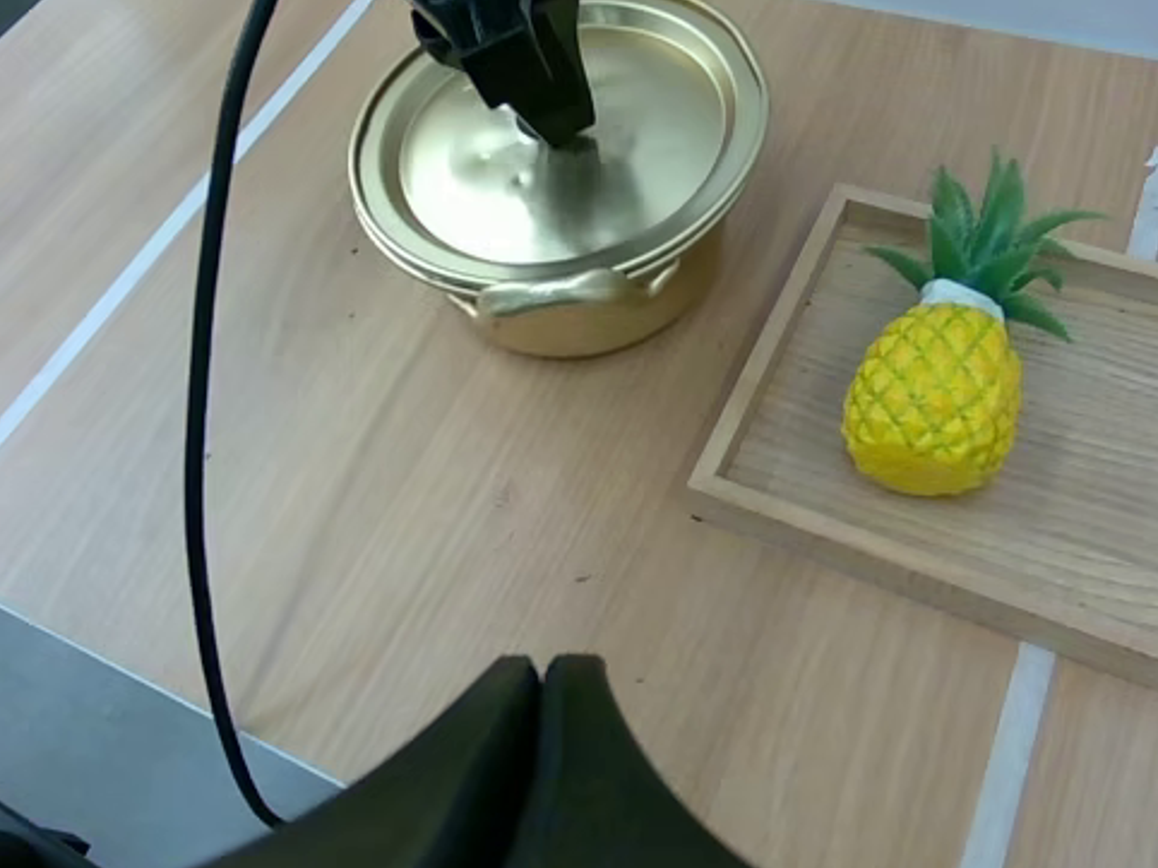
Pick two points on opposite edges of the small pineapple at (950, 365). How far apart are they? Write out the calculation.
Actual size ≈ 12.7 cm
Opposite edges: (918, 493), (1002, 164)
Apparent size = √((1002 - 918)² + (493 - 164)²) = 340 px
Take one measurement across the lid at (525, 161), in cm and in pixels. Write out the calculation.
Actual size ≈ 16.7 cm
Opposite edges: (367, 225), (757, 68)
Apparent size = √((757 - 367)² + (225 - 68)²) = 420 px
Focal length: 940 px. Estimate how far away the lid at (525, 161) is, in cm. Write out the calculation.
Depth = focal length × actual size / apparent size = 940 × 16.7 / 420 = 37.4 cm
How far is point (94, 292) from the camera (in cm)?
46.5
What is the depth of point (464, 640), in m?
0.35
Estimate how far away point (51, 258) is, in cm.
48.0
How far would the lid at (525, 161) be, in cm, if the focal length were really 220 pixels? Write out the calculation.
Depth = focal length × actual size / apparent size = 220 × 16.7 / 420 = 8.7 cm
